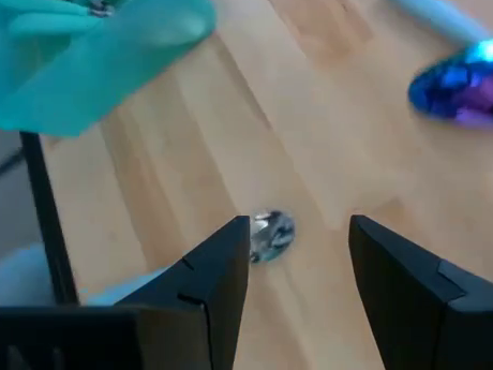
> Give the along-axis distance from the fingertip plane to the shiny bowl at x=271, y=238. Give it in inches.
Close to 3.0 inches.
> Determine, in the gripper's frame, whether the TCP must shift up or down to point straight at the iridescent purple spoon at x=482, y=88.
Go up.
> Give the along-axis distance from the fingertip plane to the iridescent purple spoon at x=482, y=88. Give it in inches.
Close to 3.2 inches.
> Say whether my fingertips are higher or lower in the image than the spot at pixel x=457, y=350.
In the image, the fingertips appear higher than the spot at pixel x=457, y=350.
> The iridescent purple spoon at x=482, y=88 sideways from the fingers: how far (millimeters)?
Estimate: 92 millimeters right.
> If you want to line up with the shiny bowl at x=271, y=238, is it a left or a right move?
Left, judging by the image.
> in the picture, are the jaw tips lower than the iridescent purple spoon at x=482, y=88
Yes.
